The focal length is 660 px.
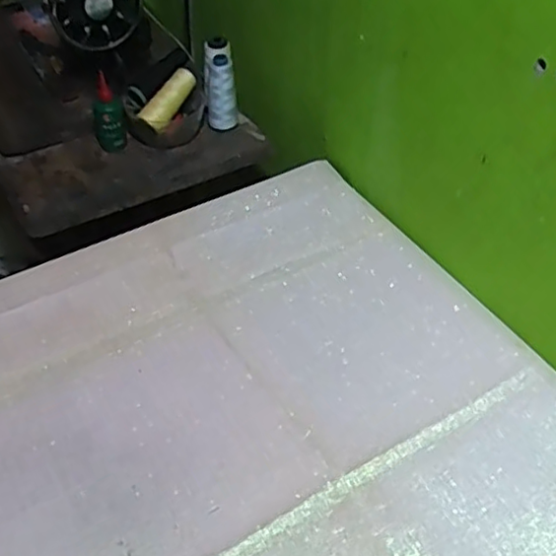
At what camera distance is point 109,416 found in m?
0.675

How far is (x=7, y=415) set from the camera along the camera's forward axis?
67.8 cm

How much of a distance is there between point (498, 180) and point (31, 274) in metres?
0.557

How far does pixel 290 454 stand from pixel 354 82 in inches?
20.66

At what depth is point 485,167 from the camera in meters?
0.723

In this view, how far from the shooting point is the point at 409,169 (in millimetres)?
865

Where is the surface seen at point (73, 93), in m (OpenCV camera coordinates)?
(-0.347, -0.313, 1.106)

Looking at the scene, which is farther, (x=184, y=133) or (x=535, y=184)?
(x=184, y=133)

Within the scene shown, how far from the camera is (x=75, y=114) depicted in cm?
115.4

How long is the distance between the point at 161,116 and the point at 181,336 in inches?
16.07

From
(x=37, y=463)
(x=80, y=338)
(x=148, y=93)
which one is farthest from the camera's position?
(x=148, y=93)

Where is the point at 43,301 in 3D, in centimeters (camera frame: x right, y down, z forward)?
(-28.1, 2.8, 78.0)

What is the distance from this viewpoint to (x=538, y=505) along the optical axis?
61.5 centimetres

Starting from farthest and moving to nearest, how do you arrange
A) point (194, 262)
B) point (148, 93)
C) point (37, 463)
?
point (148, 93) > point (194, 262) > point (37, 463)

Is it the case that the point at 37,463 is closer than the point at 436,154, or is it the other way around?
the point at 37,463

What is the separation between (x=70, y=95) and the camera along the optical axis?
1.105 m

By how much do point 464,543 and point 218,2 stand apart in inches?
38.47

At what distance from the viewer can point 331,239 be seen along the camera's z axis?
866 mm

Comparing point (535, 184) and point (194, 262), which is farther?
point (194, 262)

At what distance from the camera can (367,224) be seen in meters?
0.881

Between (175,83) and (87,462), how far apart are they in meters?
0.611

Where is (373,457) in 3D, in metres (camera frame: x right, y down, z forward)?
(0.093, 0.177, 0.651)

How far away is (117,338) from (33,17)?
0.874 meters
